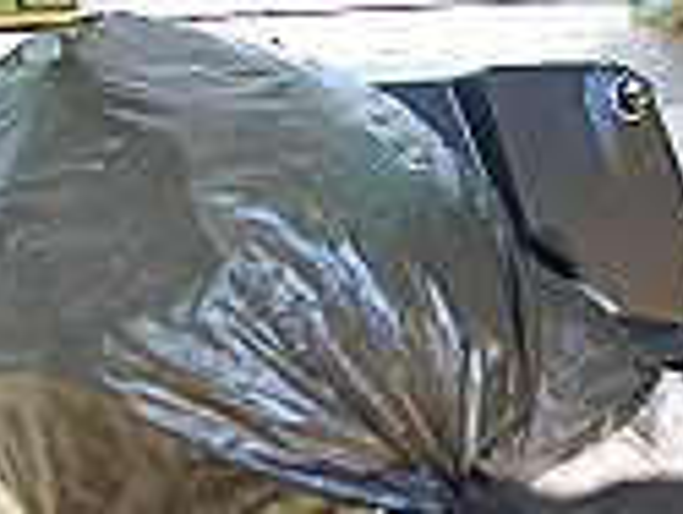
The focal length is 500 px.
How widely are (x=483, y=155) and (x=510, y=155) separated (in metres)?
0.03

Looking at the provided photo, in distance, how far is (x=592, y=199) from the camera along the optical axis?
1.781ft

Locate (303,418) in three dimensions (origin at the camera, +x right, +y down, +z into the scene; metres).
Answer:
(-0.009, 0.040, 0.122)

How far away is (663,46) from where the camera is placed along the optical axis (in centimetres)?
104.5

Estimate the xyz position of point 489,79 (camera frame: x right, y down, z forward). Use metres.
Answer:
(0.162, -0.196, 0.544)

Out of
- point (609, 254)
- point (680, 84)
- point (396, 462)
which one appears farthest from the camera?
point (680, 84)

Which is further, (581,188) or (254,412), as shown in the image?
(581,188)

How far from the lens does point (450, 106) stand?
0.56 meters

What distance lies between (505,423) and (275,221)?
0.08 metres

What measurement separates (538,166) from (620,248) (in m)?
0.13

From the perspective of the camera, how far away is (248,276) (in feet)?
0.45

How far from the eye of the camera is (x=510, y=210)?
1.676 feet

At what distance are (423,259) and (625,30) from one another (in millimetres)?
1163

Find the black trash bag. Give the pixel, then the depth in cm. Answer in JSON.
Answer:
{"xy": [281, 259], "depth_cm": 13.8}

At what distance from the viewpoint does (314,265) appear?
0.450ft

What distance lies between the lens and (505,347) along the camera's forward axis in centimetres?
13.3

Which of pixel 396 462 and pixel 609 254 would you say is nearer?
pixel 396 462

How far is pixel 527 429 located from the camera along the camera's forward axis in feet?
0.44
